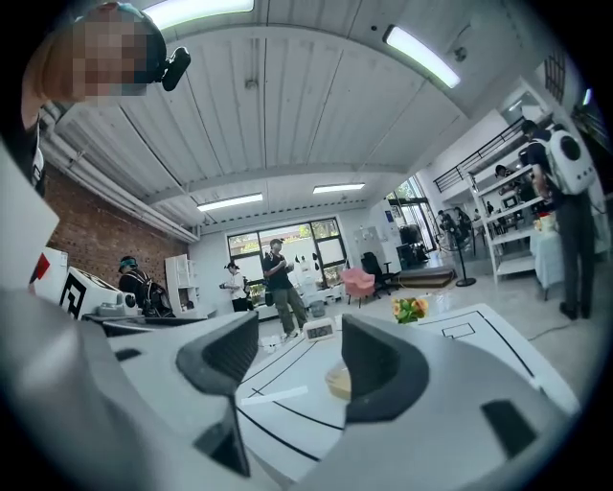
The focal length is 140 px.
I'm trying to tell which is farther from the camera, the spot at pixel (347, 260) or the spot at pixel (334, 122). The spot at pixel (347, 260).
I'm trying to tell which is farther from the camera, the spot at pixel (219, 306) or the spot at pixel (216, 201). The spot at pixel (219, 306).
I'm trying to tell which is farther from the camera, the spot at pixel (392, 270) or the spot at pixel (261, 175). The spot at pixel (392, 270).
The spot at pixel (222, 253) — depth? 11.9 ft.
